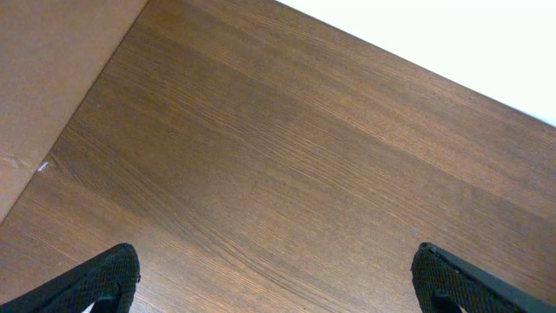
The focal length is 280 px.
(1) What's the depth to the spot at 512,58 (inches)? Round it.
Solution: around 18 inches
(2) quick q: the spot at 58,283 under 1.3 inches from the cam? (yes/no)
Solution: no
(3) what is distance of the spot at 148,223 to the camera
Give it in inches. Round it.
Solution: around 17 inches
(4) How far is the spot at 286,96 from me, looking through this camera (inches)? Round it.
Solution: around 18 inches
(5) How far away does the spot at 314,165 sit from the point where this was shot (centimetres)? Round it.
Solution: around 44 centimetres
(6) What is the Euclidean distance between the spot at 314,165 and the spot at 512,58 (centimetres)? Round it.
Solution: around 36 centimetres
